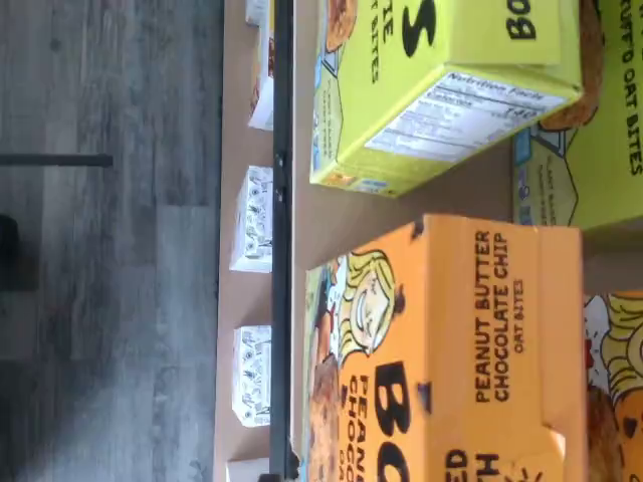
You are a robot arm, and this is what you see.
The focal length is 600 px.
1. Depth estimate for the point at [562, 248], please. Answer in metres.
0.172 metres
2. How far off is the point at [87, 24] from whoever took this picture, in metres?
1.029 metres
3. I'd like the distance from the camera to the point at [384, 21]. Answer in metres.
0.221 metres
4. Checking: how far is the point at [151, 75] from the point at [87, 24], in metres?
0.133 metres
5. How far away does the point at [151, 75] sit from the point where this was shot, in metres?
1.039 metres
